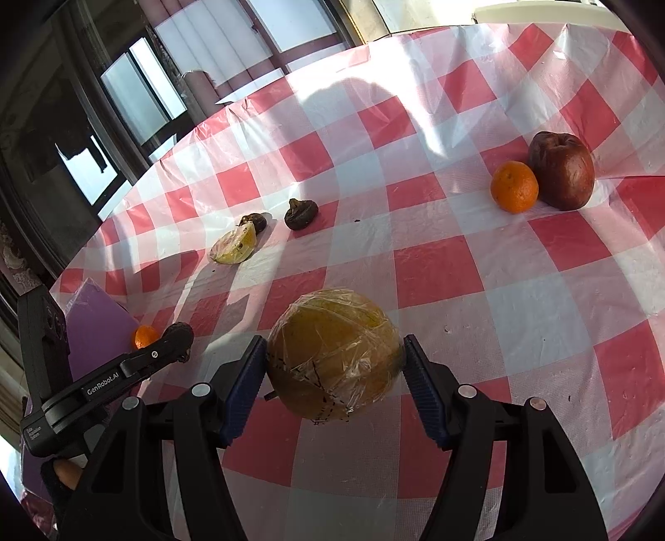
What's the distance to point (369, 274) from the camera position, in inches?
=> Depth: 7.4 inches.
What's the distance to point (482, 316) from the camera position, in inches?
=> Depth: 5.0 inches.
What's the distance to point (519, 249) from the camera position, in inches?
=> Depth: 5.6 inches.
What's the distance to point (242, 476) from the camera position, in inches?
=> Depth: 4.5 inches.
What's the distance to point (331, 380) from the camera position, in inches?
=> Depth: 3.5 inches.
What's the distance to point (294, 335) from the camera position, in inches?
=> Depth: 3.9 inches.
